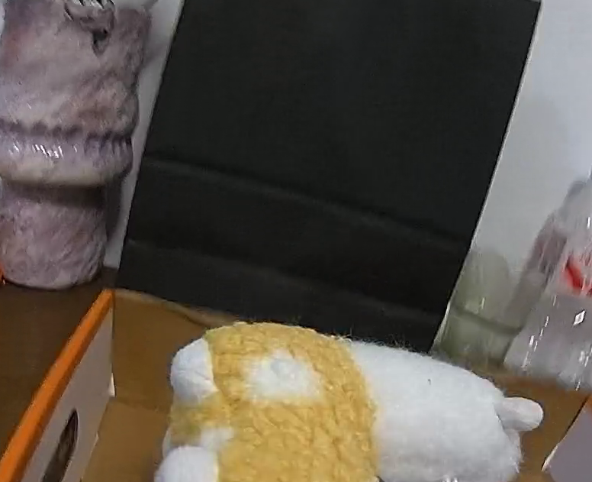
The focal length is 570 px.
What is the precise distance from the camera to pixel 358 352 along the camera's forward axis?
170mm

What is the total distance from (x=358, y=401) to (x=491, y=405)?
4.8 centimetres

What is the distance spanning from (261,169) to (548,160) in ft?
0.950

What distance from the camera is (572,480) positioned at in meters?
0.332

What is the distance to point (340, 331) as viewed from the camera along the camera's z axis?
43.7cm

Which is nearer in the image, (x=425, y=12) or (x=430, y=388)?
(x=430, y=388)

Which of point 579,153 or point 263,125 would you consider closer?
point 263,125

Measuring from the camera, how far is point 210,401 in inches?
5.35

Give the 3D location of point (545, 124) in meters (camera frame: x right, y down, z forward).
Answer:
(0.238, -0.120, 0.507)

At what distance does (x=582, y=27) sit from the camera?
1.569 feet

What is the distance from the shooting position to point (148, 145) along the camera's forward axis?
406 mm

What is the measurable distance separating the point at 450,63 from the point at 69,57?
0.273 m

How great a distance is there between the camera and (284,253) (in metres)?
0.426

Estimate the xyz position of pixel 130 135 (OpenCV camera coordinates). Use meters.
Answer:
(-0.135, -0.090, 0.453)

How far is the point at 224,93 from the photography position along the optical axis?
0.400 metres

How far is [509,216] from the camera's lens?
0.533 metres

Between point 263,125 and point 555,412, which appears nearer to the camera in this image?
point 555,412

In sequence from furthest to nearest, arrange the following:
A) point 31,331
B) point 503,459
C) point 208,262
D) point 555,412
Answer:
point 208,262 → point 31,331 → point 555,412 → point 503,459

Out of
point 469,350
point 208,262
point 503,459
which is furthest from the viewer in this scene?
point 469,350

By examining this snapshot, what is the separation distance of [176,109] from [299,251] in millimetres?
139

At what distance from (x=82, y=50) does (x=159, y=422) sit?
0.889 ft

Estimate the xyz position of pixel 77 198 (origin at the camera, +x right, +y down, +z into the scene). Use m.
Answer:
(-0.176, -0.039, 0.440)

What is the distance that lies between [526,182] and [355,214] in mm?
212
